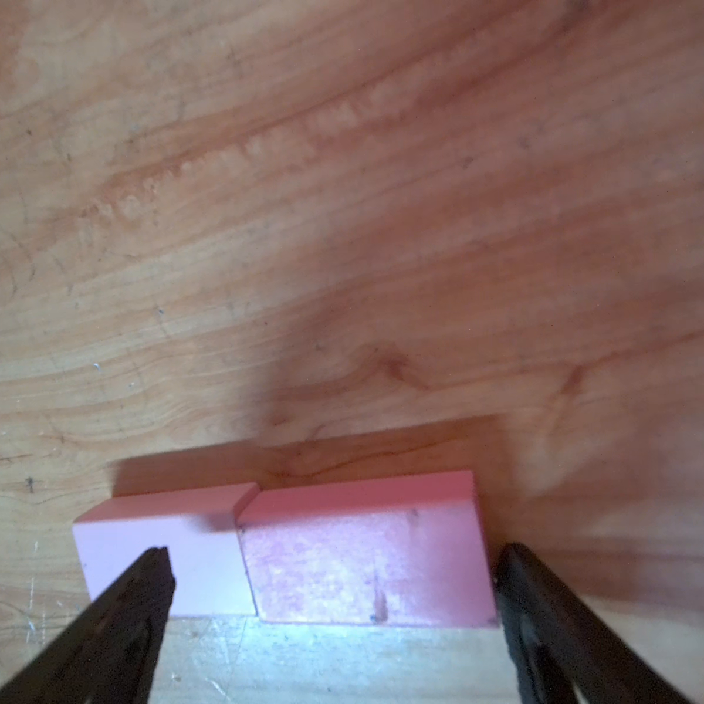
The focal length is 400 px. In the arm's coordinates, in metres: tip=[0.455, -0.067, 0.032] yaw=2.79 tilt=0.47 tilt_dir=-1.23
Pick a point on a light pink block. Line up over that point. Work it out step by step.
Light pink block: pixel (369, 551)
Spot straight below the gripper: (339, 570)
Error right in the picture ≈ 0.008 m
Error up in the picture ≈ 0.008 m
Picture right, in the arm's axes = (cos(yaw), sin(yaw)) = (cos(2.79), sin(2.79)) = (-0.939, 0.344)
Picture up, in the arm's axes = (-sin(yaw), cos(yaw)) = (-0.344, -0.939)
Move = error right * picture right + error up * picture up = 0.008 * (-0.939, 0.344) + 0.008 * (-0.344, -0.939) = (-0.010, -0.005) m
New position = tip + move = (0.455, -0.067) + (-0.010, -0.005) = (0.445, -0.072) m
Distance to move = sqrt((-0.010)^2 + (-0.005)^2) = 0.011 m
Lined up before the move (within 0.02 m)? 0.011 < 0.02, so yes
